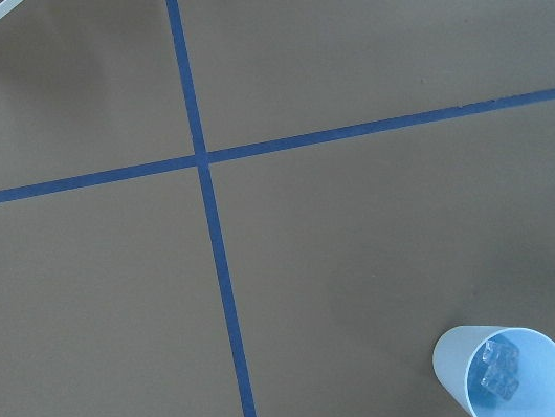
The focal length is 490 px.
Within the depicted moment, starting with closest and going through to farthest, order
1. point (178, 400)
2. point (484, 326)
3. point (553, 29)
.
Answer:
point (178, 400), point (484, 326), point (553, 29)

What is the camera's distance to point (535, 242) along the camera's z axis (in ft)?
1.42

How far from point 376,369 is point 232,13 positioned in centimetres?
33.1

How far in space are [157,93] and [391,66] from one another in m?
0.21

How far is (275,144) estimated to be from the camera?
42.1 centimetres

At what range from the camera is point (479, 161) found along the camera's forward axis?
43.5cm

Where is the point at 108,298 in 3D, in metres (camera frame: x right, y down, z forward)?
(-0.139, 0.074, 0.398)

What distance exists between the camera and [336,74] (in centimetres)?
43.1

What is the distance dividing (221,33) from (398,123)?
0.17m

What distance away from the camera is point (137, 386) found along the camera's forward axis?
39.5 cm

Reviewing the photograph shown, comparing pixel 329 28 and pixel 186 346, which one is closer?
pixel 186 346

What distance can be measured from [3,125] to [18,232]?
0.09m

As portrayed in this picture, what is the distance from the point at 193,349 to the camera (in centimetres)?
40.1

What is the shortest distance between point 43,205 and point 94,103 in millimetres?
97

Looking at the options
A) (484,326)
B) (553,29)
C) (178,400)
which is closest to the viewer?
(178,400)

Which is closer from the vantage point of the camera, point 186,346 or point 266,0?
point 186,346

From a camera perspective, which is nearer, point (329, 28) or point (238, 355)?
point (238, 355)

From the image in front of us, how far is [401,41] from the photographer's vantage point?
43.9cm

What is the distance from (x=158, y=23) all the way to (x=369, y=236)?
0.26 meters

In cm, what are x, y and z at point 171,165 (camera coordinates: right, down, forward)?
(-9.1, -3.7, 41.2)

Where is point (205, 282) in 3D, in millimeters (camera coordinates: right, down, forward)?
(-60, 62, 406)

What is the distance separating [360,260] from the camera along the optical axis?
0.42 metres

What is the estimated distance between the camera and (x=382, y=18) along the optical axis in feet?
1.44
